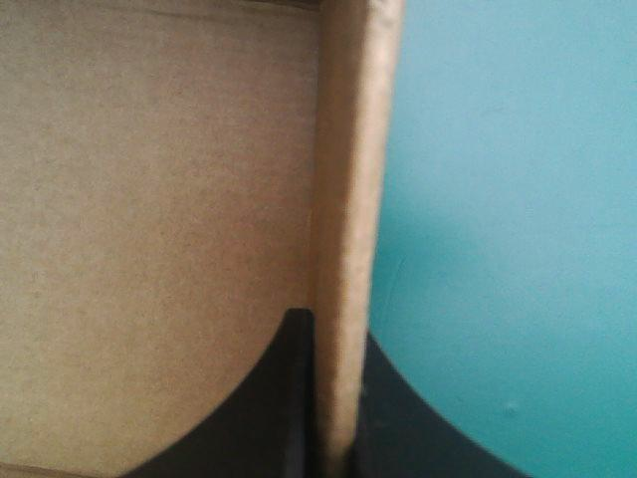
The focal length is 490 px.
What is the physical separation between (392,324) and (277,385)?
3.53 inches

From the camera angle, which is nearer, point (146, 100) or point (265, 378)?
point (265, 378)

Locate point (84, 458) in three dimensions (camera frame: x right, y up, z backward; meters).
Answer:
(-0.080, -0.084, -0.171)

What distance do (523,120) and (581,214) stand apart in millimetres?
36

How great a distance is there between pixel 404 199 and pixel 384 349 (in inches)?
2.04

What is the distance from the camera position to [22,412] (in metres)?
0.17

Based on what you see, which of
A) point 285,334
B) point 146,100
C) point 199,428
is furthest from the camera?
point 146,100

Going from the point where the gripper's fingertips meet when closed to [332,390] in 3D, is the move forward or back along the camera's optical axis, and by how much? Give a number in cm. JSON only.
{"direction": "back", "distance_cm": 4.1}

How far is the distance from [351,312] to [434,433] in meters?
0.02

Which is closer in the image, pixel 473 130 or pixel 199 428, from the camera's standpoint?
pixel 199 428

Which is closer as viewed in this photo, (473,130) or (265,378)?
(265,378)

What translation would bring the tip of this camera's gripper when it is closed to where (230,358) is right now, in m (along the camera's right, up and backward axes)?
(-0.030, -0.014, -0.038)

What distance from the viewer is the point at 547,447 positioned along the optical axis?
172 millimetres

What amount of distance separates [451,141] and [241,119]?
6.7 cm

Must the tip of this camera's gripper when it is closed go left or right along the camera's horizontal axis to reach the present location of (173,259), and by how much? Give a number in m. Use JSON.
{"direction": "left", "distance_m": 0.046}

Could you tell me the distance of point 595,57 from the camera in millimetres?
153

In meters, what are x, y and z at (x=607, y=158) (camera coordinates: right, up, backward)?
(0.092, 0.018, -0.158)

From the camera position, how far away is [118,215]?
0.15 meters

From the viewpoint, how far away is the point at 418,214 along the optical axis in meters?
0.16

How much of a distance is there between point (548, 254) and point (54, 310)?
0.528ft

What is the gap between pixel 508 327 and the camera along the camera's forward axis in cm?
16.6

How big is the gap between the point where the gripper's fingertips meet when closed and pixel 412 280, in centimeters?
5.3

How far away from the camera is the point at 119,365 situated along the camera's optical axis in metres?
0.16

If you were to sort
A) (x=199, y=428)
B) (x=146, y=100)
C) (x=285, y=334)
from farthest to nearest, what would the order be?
(x=146, y=100)
(x=285, y=334)
(x=199, y=428)

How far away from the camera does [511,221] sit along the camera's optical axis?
161mm

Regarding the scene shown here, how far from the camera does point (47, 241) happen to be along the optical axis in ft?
0.50

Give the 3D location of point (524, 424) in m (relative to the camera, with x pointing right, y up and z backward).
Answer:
(0.071, -0.072, -0.171)
